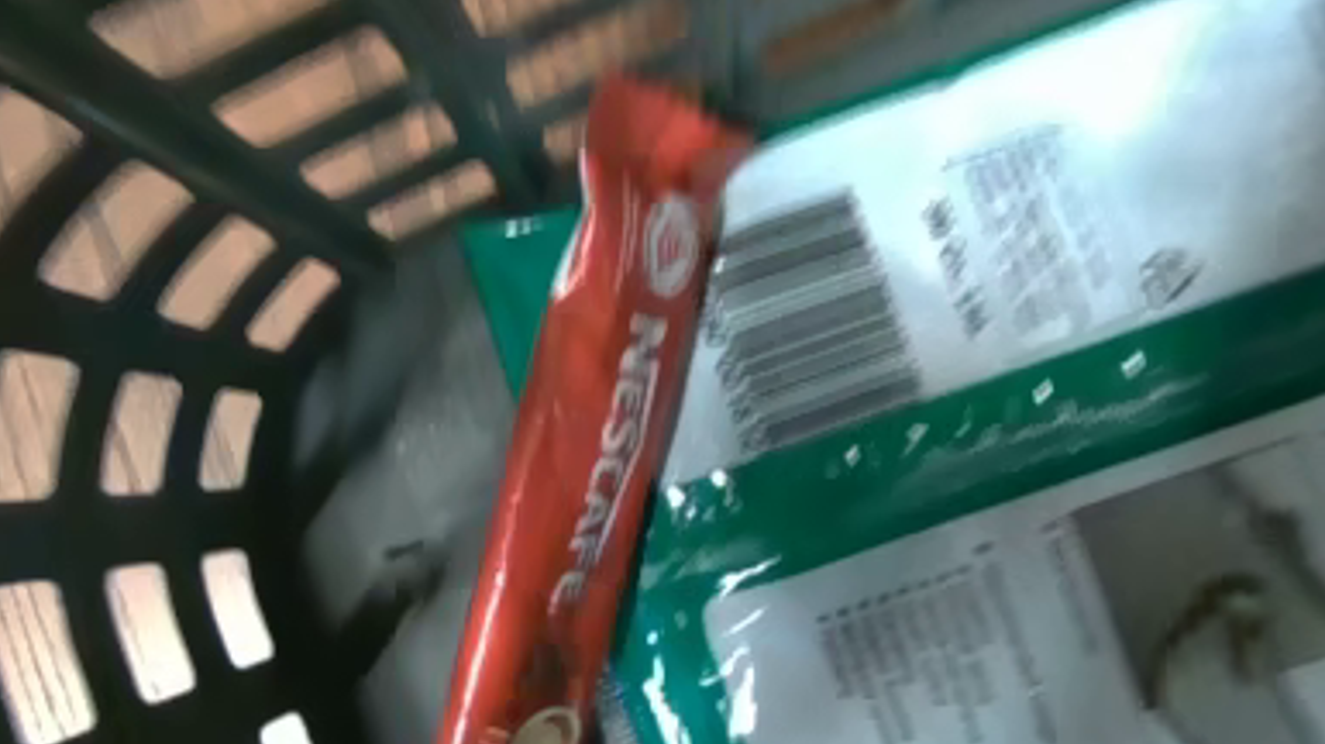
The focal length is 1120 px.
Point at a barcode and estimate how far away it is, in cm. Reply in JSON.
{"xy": [803, 322], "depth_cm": 19.1}
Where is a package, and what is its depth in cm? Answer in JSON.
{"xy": [1192, 470], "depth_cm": 18.3}
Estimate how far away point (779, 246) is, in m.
0.192
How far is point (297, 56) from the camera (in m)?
0.126
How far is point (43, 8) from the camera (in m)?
0.102
